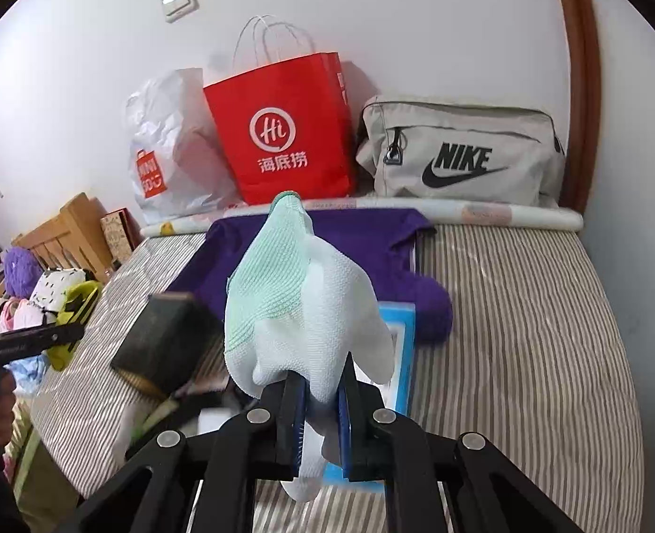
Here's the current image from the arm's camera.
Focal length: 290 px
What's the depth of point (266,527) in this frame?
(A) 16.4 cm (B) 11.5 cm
(A) 16.4 cm
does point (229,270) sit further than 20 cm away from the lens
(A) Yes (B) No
(A) Yes
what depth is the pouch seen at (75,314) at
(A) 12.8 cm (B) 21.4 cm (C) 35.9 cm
(B) 21.4 cm
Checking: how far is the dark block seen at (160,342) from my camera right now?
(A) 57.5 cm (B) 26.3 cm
(B) 26.3 cm
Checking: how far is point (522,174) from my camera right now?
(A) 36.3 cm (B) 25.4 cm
(A) 36.3 cm
